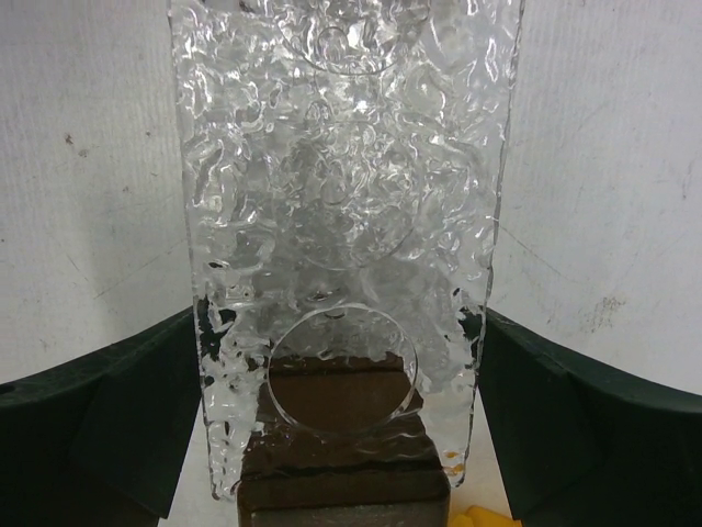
At what distance from the camera does the tray at pixel x=341, y=165 appear? Round it.
About 10 cm

the depth at the surface at x=216, y=306? Round it.
About 10 cm

Okay, the surface at x=116, y=389 versus the surface at x=559, y=157: which one's closer to the camera?
The surface at x=116, y=389

Can you tell how far the surface at x=328, y=85 is from the camera? Round it.
About 9 cm

The surface at x=597, y=413 from the tray at pixel x=341, y=165, distance? Round it.
About 7 cm

What is the distance between the camera and the surface at x=309, y=289? Round it.
About 10 cm

How far is the surface at x=328, y=85 away from the surface at x=309, y=289? Round it.
About 5 cm

